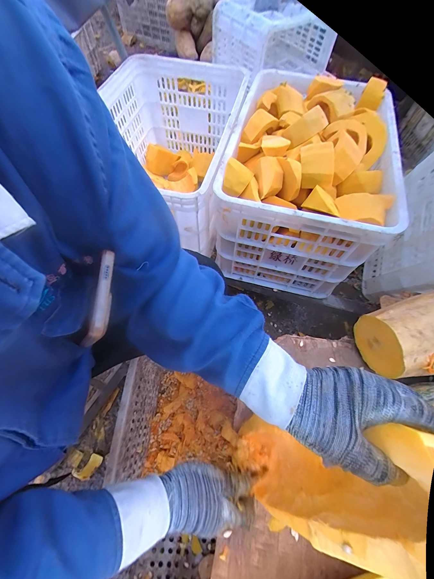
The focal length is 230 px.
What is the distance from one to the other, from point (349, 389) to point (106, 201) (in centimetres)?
25.2

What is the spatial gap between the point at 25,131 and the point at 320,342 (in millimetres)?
471

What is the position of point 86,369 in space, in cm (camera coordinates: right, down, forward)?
(-16.6, 10.3, 29.3)

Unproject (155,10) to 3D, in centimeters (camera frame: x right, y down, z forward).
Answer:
(-42.4, -191.3, 157.7)

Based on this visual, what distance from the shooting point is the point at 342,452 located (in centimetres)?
17.7

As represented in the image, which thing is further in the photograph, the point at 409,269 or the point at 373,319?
the point at 409,269

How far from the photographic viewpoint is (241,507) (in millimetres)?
274

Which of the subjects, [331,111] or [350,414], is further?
[331,111]

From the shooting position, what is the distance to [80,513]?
21.5cm

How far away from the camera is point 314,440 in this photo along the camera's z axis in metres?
0.19

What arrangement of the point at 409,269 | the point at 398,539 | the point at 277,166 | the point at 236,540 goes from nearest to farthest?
the point at 398,539, the point at 236,540, the point at 277,166, the point at 409,269

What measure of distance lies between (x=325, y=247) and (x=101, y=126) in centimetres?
41.7

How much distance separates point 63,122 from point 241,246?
15.84 inches

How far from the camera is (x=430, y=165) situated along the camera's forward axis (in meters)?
0.59

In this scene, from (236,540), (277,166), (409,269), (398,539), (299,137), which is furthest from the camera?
(409,269)

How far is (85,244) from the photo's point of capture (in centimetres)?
20.5

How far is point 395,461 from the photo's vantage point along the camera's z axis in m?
0.17

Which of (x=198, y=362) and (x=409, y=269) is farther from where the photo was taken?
(x=409, y=269)

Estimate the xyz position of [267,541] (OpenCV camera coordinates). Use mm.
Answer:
(70, 344, 315)

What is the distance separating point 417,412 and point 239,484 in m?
0.23

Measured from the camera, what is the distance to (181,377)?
26.30 inches

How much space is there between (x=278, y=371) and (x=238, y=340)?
46 millimetres

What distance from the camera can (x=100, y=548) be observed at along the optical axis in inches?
8.07
